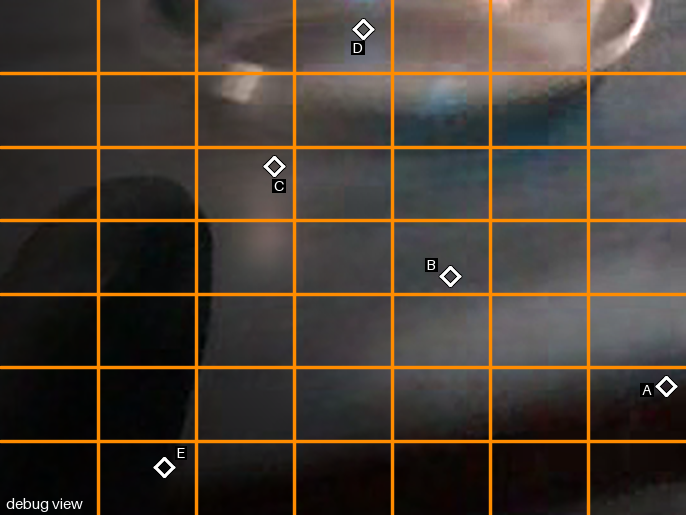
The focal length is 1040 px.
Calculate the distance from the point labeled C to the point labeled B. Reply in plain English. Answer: As the crow flies, the point labeled C to the point labeled B is 0.066 m.
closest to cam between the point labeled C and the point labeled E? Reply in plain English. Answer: For the point labeled C versus the point labeled E, closer to the camera is the point labeled E.
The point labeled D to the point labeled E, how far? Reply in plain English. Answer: From the point labeled D to the point labeled E it is 0.250 m.
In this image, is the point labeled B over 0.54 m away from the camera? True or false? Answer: false
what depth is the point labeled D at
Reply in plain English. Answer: From the viewpoint of this photo, the point labeled D is 0.327 m away.
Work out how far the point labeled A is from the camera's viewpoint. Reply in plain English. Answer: The camera sees the point labeled A at a depth of 0.220 m.
